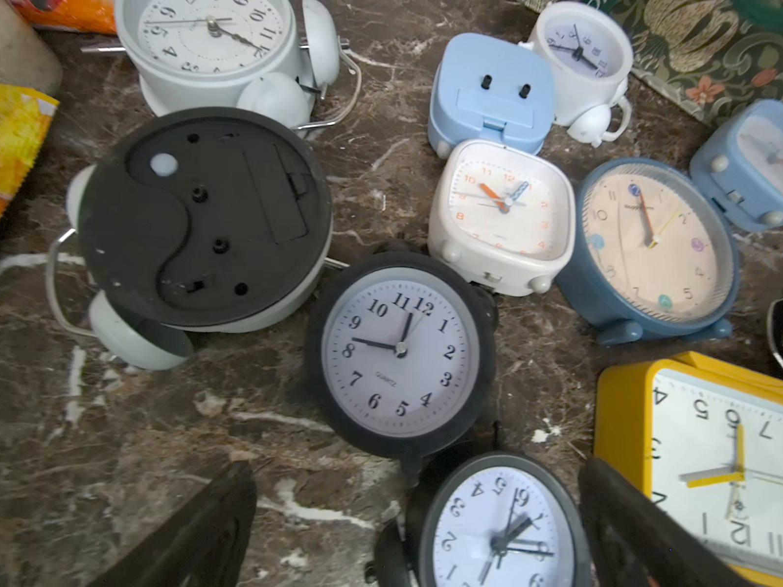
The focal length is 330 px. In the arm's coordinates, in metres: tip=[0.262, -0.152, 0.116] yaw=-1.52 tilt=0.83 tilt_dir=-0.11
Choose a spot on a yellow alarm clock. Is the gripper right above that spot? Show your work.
Yellow alarm clock: at (750, 463)
Where the gripper would land: (392, 456)
Gap right in the picture ≈ 0.217 m
Gap up in the picture ≈ -0.009 m
Picture right, in the arm's axes = (cos(yaw), sin(yaw)) = (cos(-1.52), sin(-1.52)) = (0.051, -0.999)
Picture up, in the arm's axes = (-sin(yaw), cos(yaw)) = (0.999, 0.051)
Move = gap right * picture right + gap up * picture up = 0.217 * (0.051, -0.999) + (-0.009) * (0.999, 0.051) = (0.002, -0.217) m
Target = tip + move = (0.262, -0.152) + (0.002, -0.217) = (0.264, -0.369) m
Distance to move = sqrt(0.002^2 + (-0.217)^2) = 0.217 m
Lined up (within 0.02 m)? 0.217 >= 0.02, so no
